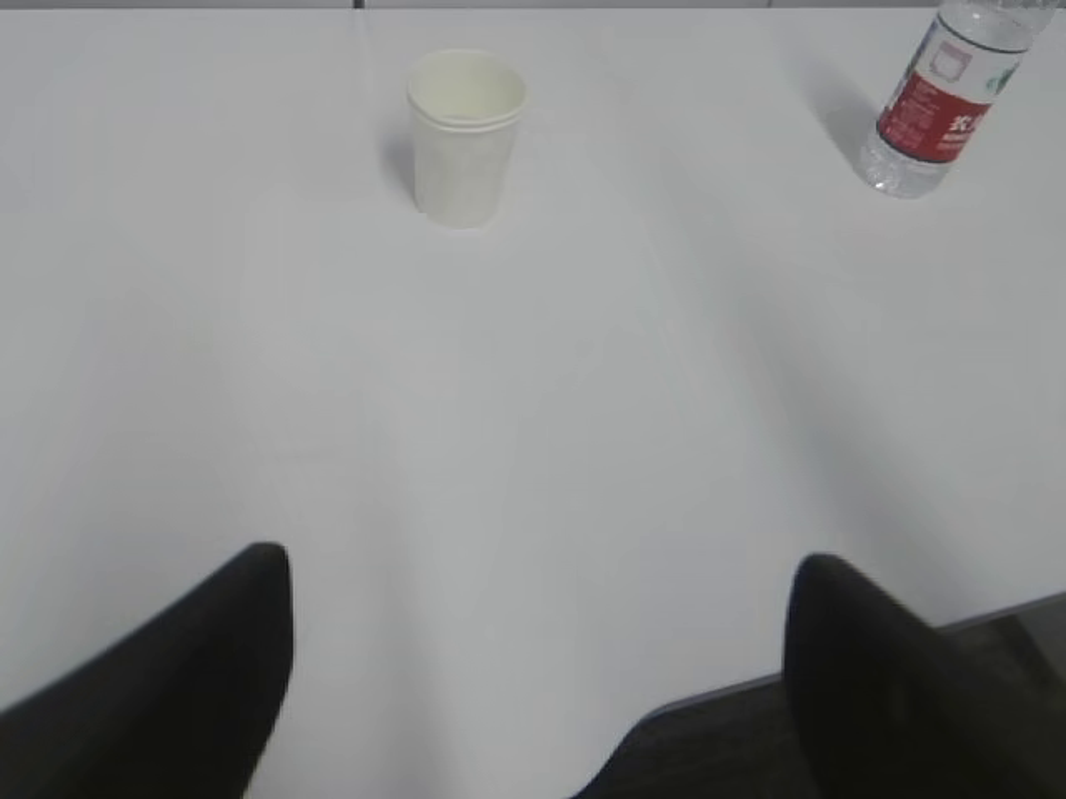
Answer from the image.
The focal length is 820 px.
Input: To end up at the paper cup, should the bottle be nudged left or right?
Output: left
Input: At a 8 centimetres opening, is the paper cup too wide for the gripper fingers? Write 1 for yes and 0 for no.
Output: 0
